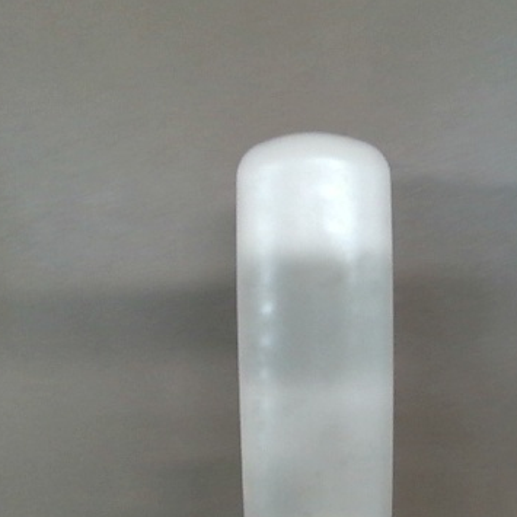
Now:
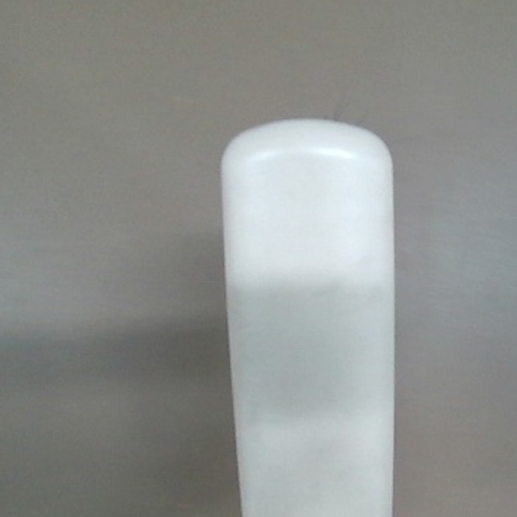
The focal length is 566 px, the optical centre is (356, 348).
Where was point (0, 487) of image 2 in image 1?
[27, 287]
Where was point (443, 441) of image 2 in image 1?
out of view
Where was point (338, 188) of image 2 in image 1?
moved
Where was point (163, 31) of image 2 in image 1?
out of view
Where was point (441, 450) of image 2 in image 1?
out of view
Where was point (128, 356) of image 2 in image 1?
[180, 88]
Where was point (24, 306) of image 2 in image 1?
[36, 22]
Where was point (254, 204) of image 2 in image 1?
moved
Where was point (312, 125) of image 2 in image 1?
moved
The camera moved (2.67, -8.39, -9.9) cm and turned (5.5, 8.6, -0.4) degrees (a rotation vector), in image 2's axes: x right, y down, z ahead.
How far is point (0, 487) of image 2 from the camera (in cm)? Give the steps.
In image 1: (27, 287)
Lens distortion: small
Without the rotation = (27, 287) rotated by (-5.5, -8.6, 0.4) degrees = (-96, 335)
Parallax in y = 335 − 487 = -152 px
Pixels from centre = 335 − 348 = -13 px
Depth = (focal length × move down − pixels from centre × move ahead) / parallax = (566 × (-8.39) − (-13) × (-9.9)) / (-152) = (-4748.74 − 128.7) / (-152) = -4877.44 / (-152) = 32.1 cm
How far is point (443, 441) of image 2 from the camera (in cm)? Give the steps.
In image 1: out of view, so can't triangulate
Depth by eye ≈ 31.7 cm
